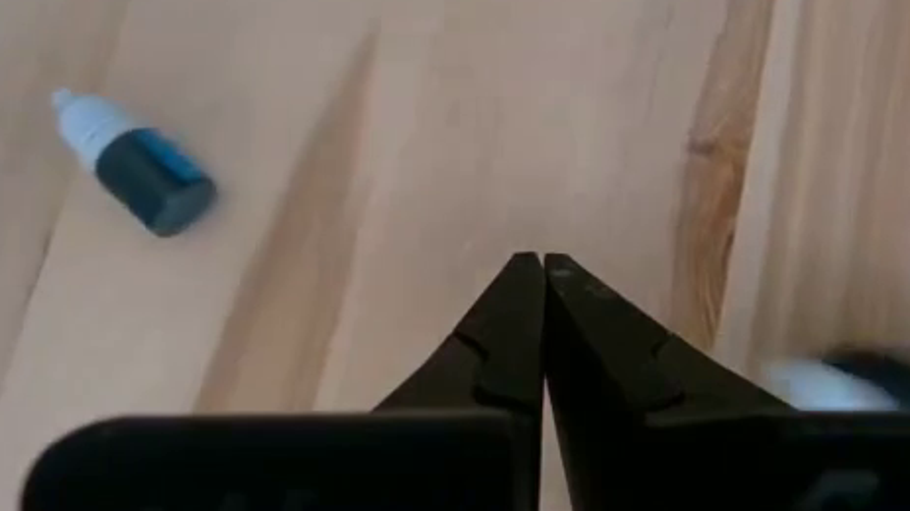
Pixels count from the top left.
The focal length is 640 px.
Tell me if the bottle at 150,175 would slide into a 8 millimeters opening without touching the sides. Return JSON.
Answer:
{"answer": false}
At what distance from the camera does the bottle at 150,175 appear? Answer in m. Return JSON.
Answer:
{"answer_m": 0.155}
